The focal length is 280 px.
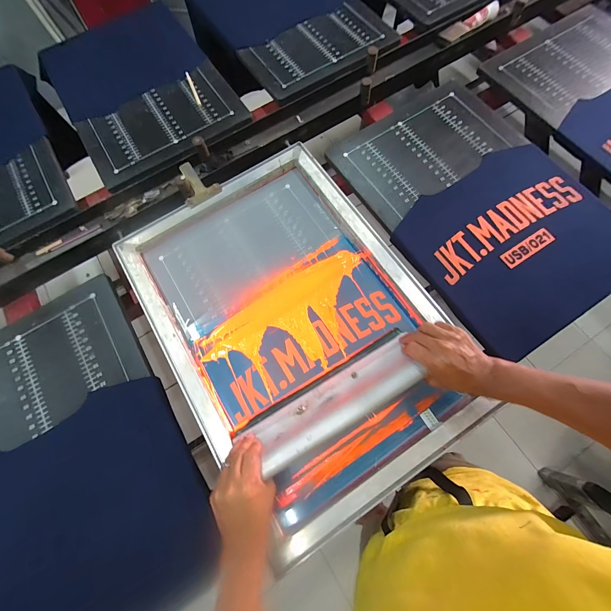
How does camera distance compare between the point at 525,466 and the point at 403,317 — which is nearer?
the point at 403,317

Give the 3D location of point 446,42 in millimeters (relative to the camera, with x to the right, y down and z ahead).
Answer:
(352, -656, 711)

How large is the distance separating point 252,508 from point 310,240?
468mm

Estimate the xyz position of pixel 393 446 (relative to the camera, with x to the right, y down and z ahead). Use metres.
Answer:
(0.150, 0.240, 0.484)

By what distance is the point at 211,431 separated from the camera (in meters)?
0.48

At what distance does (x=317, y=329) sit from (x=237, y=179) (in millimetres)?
371

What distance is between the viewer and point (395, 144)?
664 mm

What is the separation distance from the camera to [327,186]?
24.07 inches

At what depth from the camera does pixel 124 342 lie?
553 mm

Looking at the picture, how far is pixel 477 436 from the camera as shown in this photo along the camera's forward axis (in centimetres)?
122.5

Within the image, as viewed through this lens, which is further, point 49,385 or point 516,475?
point 516,475

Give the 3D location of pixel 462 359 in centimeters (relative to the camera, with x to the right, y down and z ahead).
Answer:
(21.7, 7.5, 39.3)

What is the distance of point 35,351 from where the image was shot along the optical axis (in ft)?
1.80

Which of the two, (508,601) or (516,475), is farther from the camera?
(516,475)

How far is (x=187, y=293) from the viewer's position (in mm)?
579

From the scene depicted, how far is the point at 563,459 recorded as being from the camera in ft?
3.38

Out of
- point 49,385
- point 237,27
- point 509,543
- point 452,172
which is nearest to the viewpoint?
point 509,543

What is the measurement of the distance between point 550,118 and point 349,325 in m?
0.69

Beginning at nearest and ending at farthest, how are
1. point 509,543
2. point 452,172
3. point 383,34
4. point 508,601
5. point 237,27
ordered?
1. point 508,601
2. point 509,543
3. point 452,172
4. point 383,34
5. point 237,27

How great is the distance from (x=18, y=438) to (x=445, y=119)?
1.10 meters

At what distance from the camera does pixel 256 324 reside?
1.811 feet

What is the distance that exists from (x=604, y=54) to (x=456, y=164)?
502 millimetres

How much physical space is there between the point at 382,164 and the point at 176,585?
870mm
